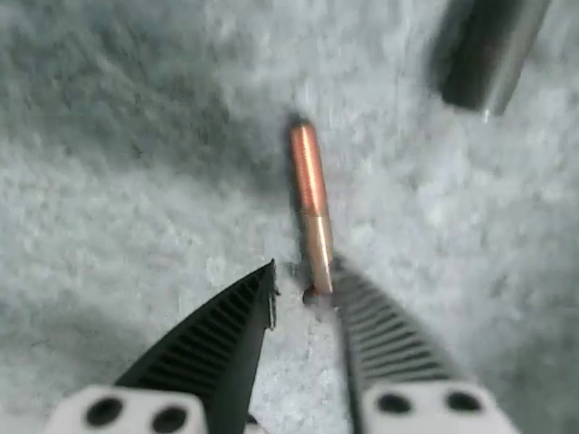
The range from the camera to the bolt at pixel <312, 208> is 0.14 m.
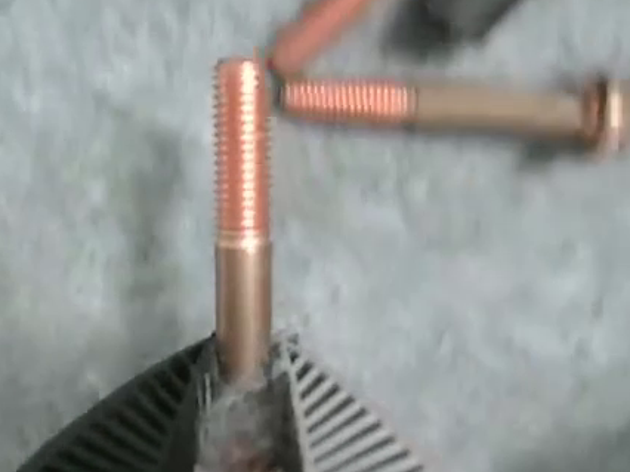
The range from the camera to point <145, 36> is 0.15 m.
